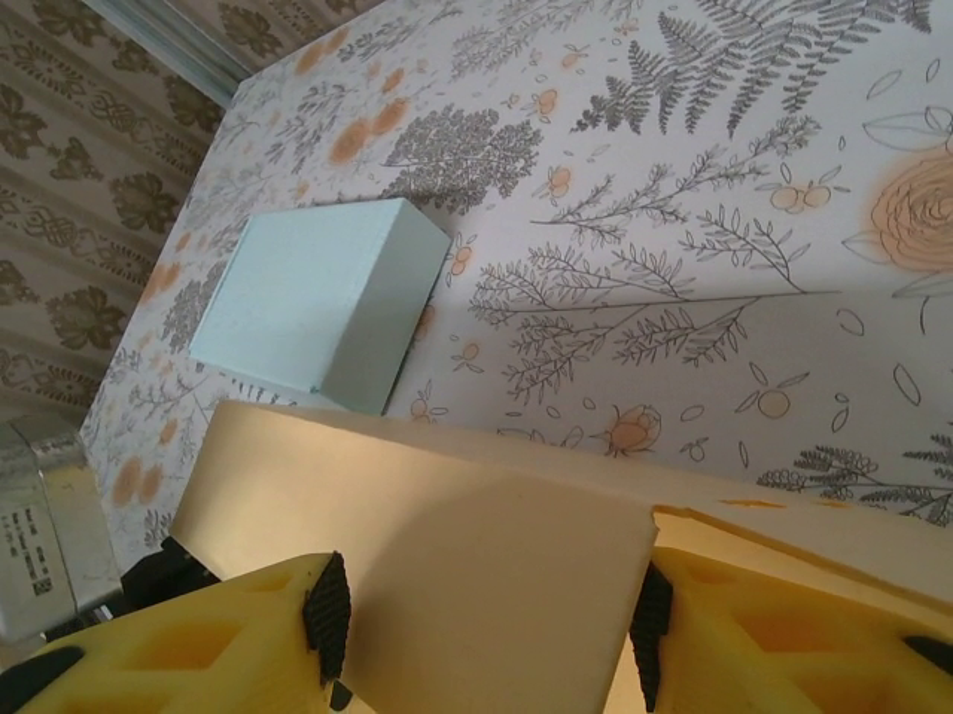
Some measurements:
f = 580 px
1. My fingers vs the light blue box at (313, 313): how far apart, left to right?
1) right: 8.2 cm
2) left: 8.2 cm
2
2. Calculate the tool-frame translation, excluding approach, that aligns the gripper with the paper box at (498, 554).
Right: 0.1 cm; up: 1.1 cm.
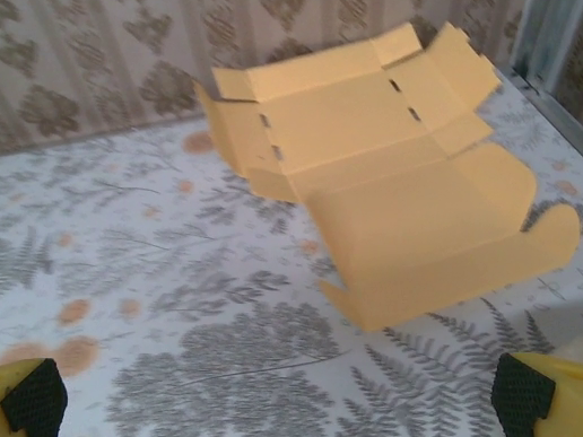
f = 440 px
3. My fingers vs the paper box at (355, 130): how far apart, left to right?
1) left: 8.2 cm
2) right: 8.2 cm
2
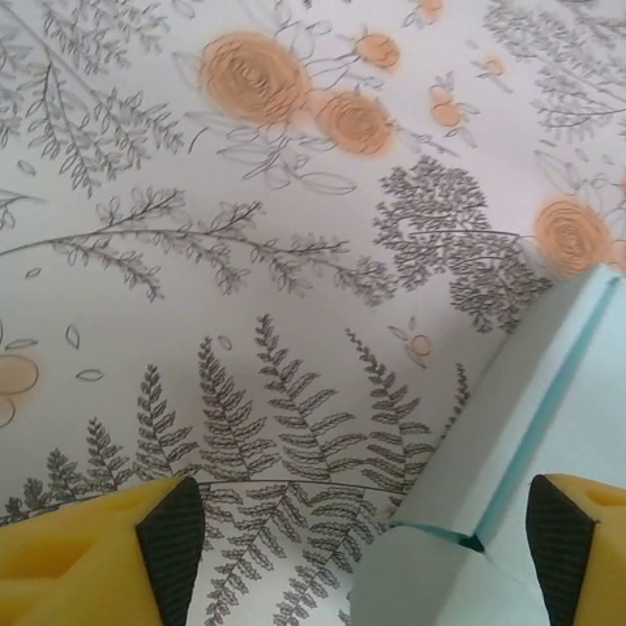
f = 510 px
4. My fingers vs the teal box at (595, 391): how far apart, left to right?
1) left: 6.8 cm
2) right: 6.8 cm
2
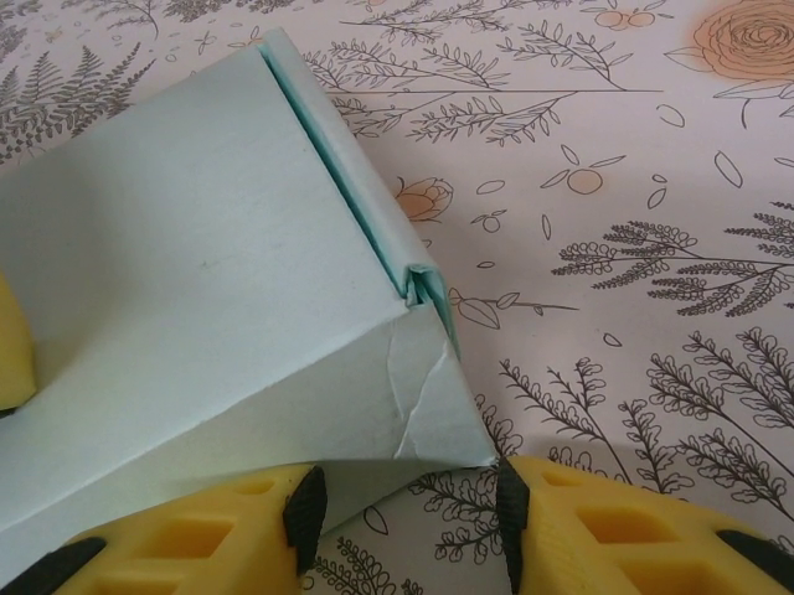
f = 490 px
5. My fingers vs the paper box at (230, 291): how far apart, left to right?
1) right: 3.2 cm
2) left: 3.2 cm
2
